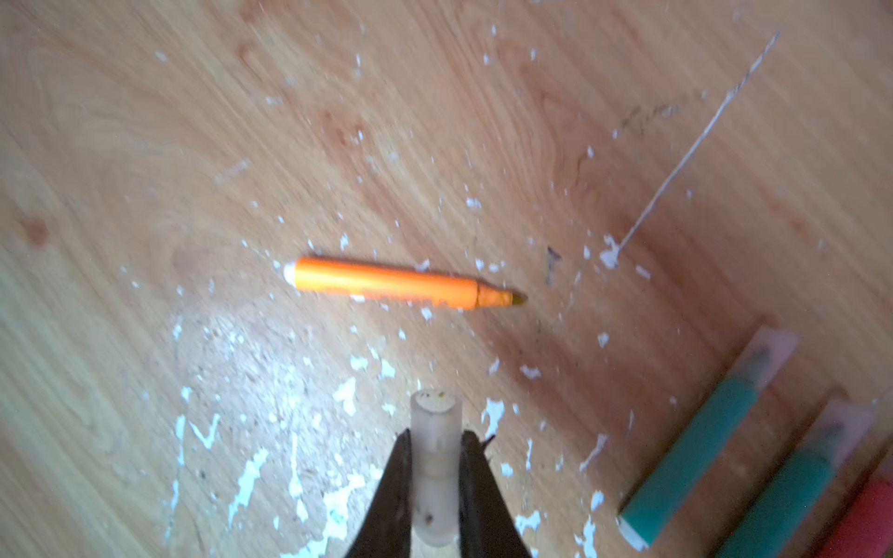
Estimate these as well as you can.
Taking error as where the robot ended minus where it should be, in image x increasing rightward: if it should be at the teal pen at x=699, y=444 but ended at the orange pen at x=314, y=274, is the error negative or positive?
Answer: negative
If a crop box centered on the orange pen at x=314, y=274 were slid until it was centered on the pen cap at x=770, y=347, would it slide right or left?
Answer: right
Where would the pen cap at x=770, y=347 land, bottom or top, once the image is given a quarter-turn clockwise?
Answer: bottom
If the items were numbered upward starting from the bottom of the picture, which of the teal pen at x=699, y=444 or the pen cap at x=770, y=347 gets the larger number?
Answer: the pen cap
